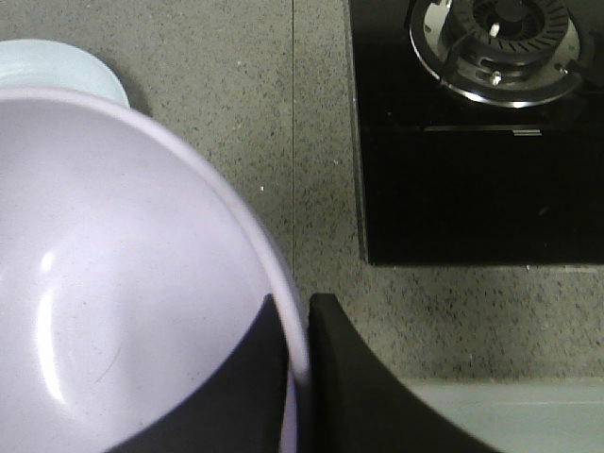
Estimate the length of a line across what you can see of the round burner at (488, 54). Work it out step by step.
Actual span ≈ 16.8 cm
Edges: (415, 54), (589, 54)
Span in the image = 589 − 415 = 174 px
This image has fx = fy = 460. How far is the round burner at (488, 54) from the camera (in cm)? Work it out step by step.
Depth = focal length × actual span ÷ span in the image = 460 × 16.8 ÷ 174 = 44.4 cm
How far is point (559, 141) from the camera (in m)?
0.420
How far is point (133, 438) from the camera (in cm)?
6.0
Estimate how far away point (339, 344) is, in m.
0.090
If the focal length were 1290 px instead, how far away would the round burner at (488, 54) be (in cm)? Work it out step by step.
Depth = focal length × actual span ÷ span in the image = 1290 × 16.8 ÷ 174 = 124.6 cm
